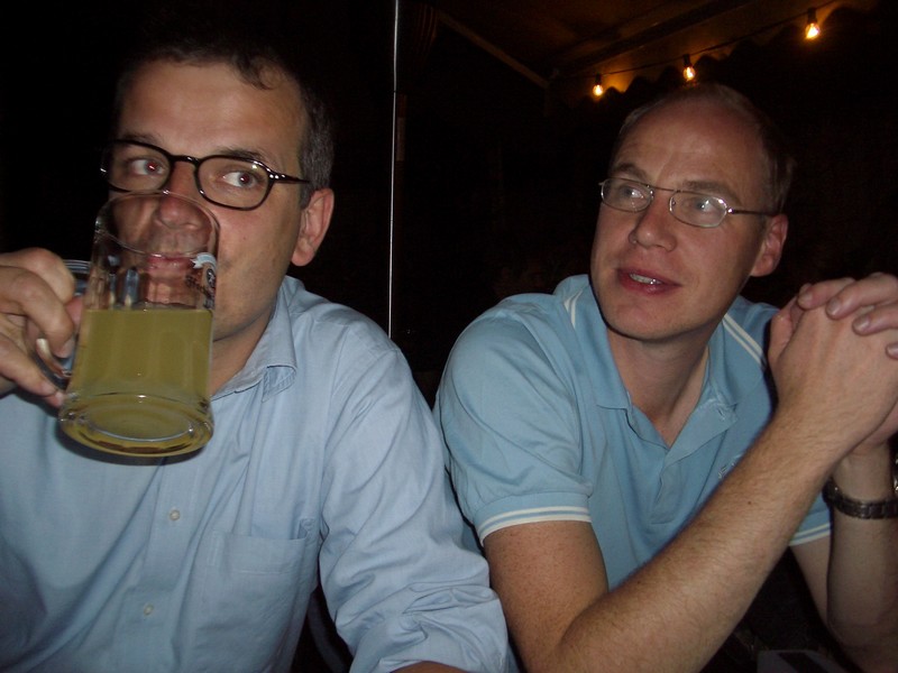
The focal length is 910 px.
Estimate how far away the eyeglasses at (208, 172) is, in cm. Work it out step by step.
Edges: (103, 155), (307, 187)
True size: about 15.8 cm
Size in the image = sqrt((307 - 103)^2 + (187 - 155)^2) = 206 px
Depth = focal length * true size / size in the image = 910 * 15.8 / 206 = 69.8 cm
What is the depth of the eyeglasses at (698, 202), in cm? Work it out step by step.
Edges: (603, 180), (772, 216)
True size: about 16.1 cm
Size in the image = sqrt((772 - 603)^2 + (216 - 180)^2) = 173 px
Depth = focal length * true size / size in the image = 910 * 16.1 / 173 = 84.7 cm
